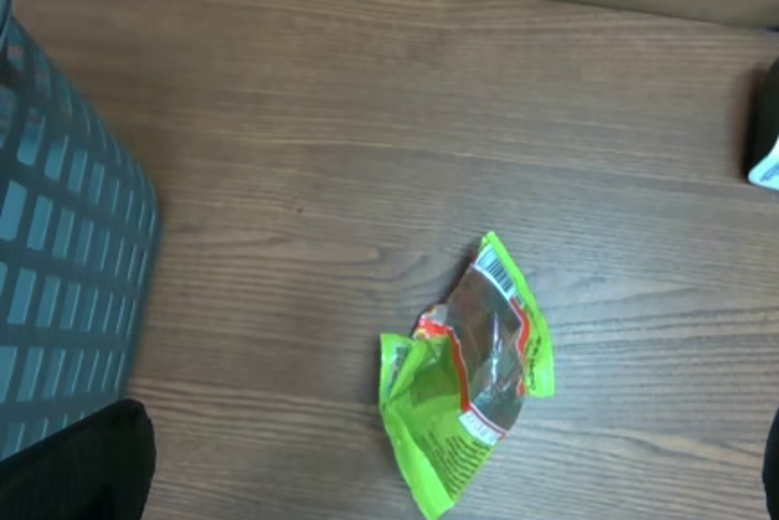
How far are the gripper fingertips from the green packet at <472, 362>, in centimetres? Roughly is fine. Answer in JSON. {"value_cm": 32}
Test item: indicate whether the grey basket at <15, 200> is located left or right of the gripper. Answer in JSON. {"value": "left"}
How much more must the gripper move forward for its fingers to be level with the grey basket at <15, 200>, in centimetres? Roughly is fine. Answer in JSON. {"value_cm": 18}
